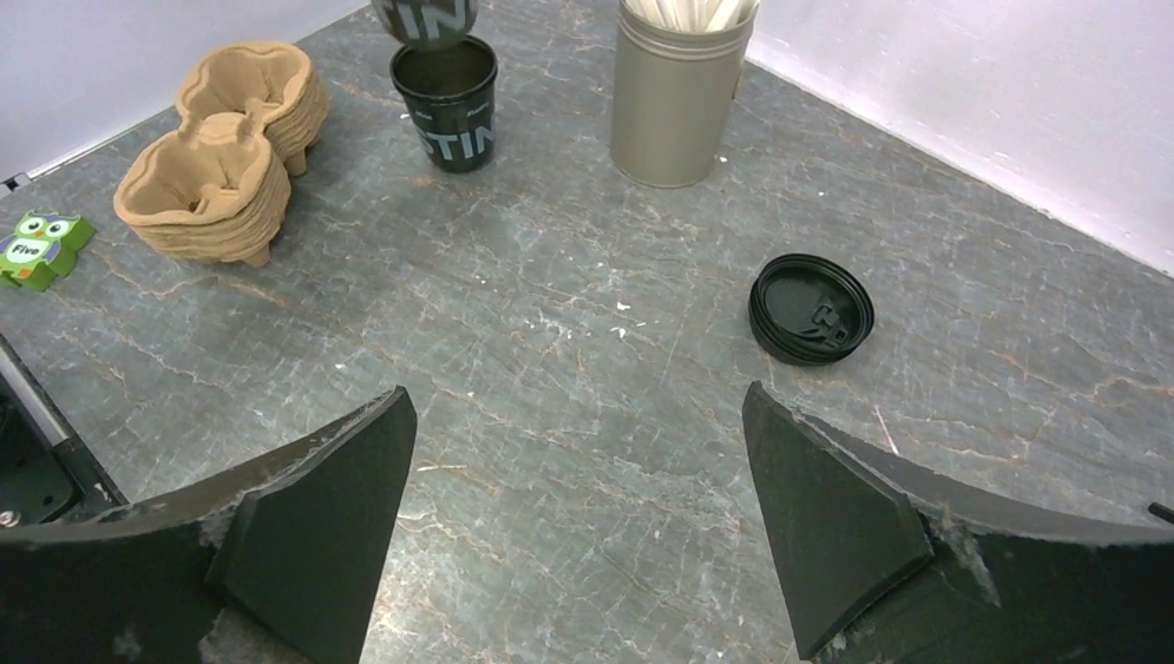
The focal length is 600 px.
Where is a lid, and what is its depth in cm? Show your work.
Location: (813, 314)
Edge pixels: (751, 309), (872, 309)
Span in the image = 872 - 751 = 121 px
Real span ~ 9.7 cm
Distance from the camera = focal length * real span / span in the image = 600 * 9.7 / 121 = 48.1 cm
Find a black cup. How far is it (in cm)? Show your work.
Location: (442, 79)
Edge pixels: (410, 114), (493, 99)
Span in the image = sqrt((493 - 410)**2 + (114 - 99)**2) = 84 px
Real span ~ 7.0 cm
Distance from the camera = focal length * real span / span in the image = 600 * 7.0 / 84 = 50.0 cm
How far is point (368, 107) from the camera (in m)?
0.61
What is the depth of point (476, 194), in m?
0.56
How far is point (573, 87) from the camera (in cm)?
63.7
